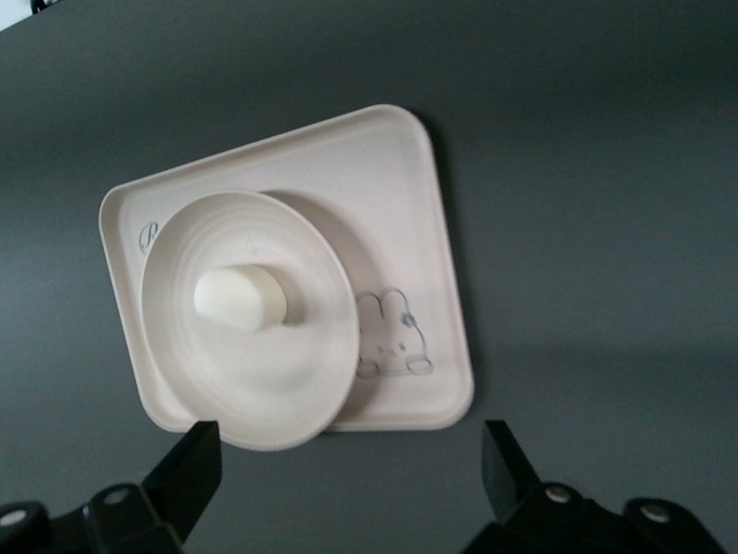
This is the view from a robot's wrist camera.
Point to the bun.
column 239, row 297
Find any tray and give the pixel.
column 392, row 196
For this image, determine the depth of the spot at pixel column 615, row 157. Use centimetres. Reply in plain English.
Close to 25.5 cm.
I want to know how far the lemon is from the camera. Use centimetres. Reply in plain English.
There isn't a lemon in this view.
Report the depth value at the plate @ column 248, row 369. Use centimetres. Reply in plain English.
36.3 cm from the camera.
